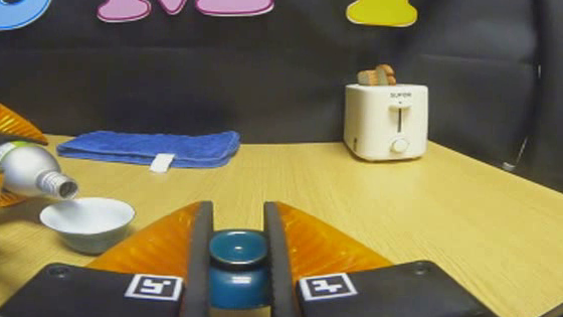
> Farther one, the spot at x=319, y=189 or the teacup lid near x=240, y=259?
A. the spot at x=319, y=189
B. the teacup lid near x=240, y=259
A
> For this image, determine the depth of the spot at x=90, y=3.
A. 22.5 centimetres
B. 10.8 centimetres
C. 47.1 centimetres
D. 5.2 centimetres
C
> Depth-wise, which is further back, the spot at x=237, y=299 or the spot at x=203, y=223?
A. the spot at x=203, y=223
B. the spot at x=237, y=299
A
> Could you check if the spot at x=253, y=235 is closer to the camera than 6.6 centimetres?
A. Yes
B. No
B
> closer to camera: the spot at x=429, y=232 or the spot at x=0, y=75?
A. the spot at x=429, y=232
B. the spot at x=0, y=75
A
